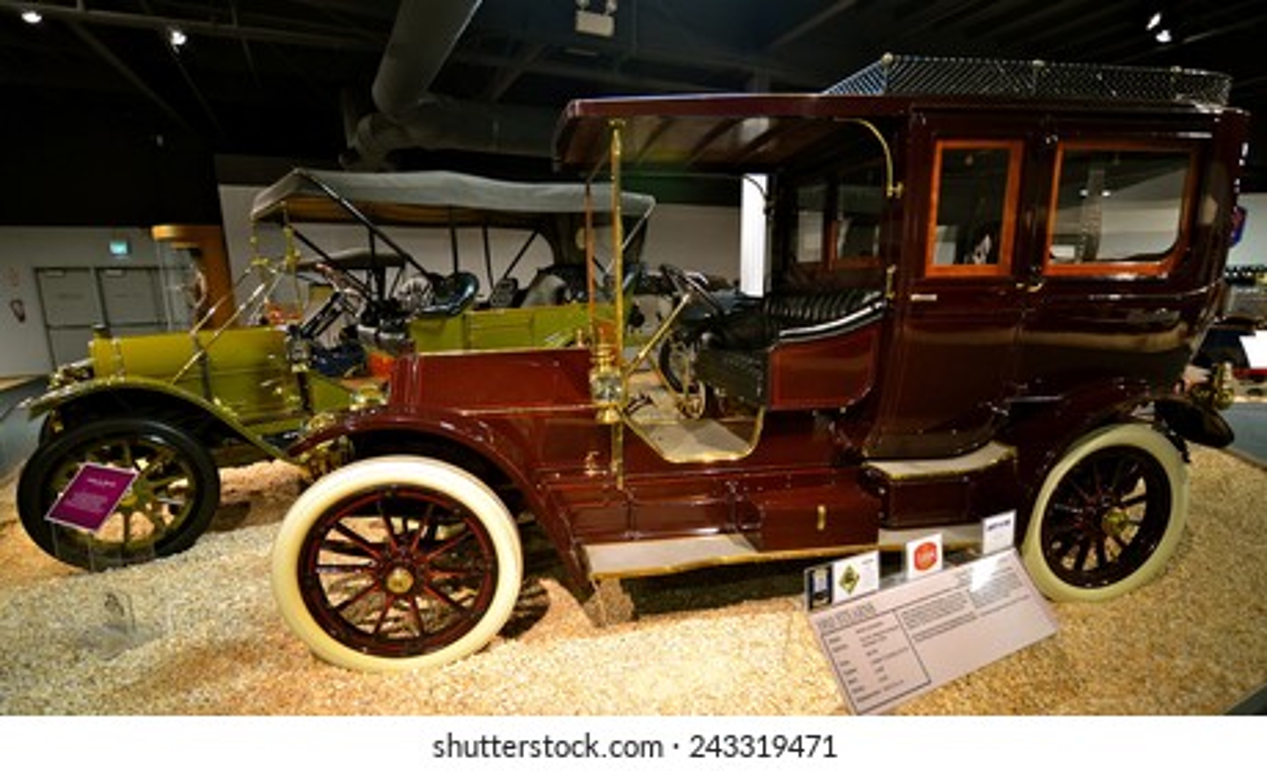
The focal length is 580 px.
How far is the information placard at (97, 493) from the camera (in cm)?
243.0
